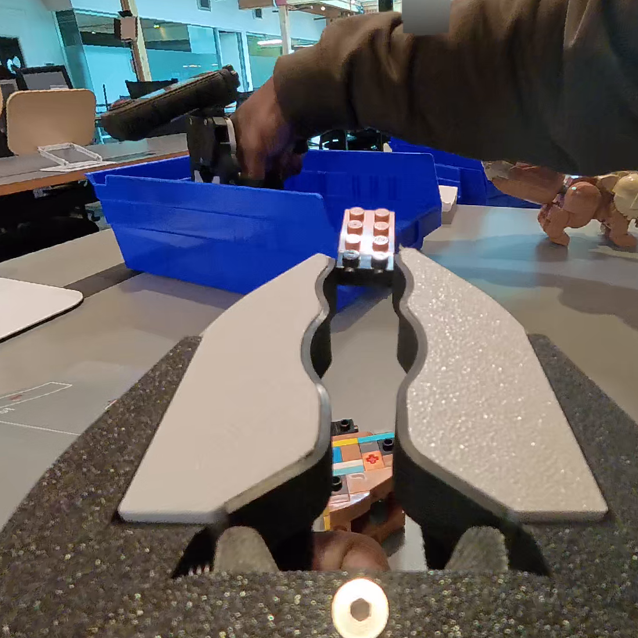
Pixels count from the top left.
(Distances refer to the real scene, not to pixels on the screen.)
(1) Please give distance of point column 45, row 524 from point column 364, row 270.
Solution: The distance from point column 45, row 524 to point column 364, row 270 is 89 mm.
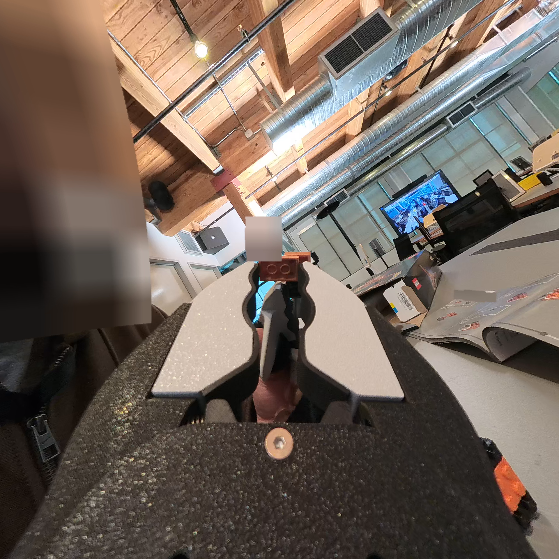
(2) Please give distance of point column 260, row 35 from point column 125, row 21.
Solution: The distance from point column 260, row 35 to point column 125, row 21 is 1175 mm.
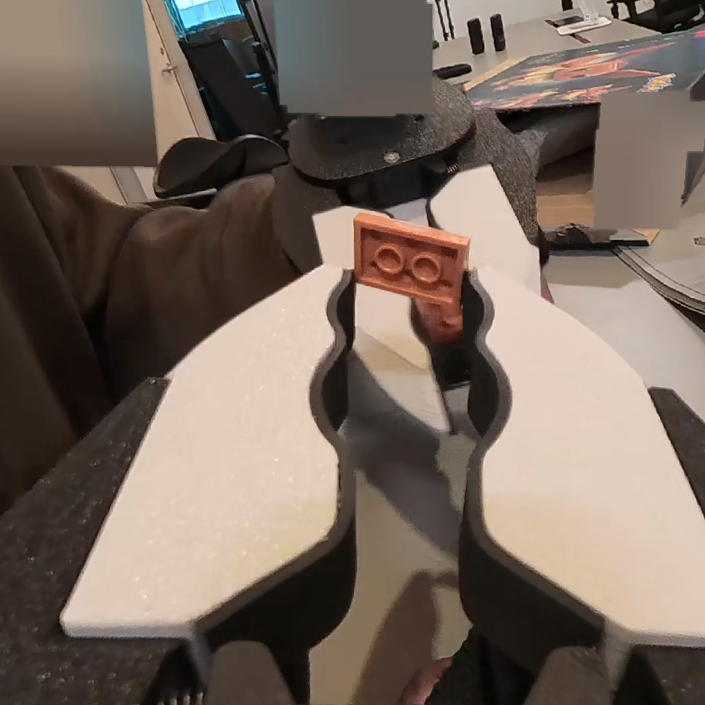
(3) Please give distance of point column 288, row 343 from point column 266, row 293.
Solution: The distance from point column 288, row 343 to point column 266, row 293 is 252 mm.
